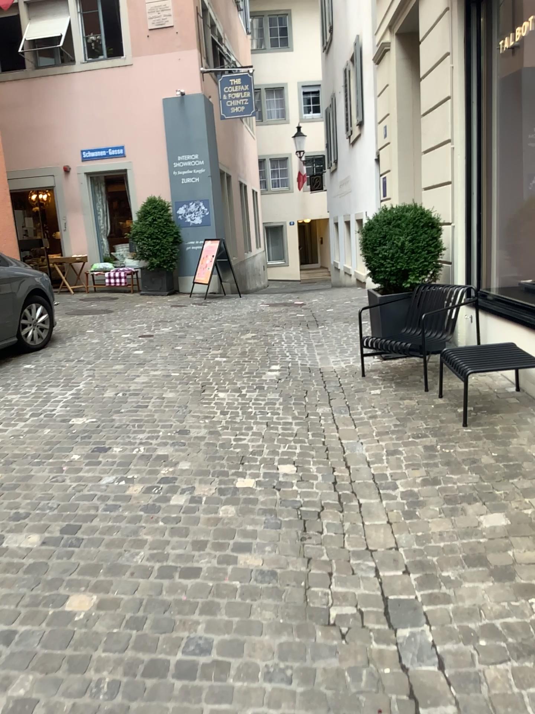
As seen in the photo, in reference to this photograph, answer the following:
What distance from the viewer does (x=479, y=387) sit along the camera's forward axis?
15.0 feet

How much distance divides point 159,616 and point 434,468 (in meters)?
1.78

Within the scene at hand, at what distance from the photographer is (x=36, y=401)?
4.61 meters

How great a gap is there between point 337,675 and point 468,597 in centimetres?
64

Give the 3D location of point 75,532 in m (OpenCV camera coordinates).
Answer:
(-0.90, 0.86, 2.78)

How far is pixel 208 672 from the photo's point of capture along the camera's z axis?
6.41ft

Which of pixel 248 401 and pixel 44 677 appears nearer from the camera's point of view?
pixel 44 677

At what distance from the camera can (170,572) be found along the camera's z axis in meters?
2.48

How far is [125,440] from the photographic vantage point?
3.86 metres

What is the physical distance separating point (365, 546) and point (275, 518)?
1.55 ft

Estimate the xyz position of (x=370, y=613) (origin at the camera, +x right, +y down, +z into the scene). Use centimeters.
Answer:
(39, 100, 224)

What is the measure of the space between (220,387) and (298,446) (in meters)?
1.34

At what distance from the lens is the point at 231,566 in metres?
2.53

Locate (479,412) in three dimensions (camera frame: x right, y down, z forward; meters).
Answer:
(1.47, 0.44, 4.08)

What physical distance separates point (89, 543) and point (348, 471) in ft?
4.85

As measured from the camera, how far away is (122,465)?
3492mm

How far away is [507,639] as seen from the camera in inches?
80.6

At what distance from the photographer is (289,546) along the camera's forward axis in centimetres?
268

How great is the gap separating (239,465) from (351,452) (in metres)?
0.70
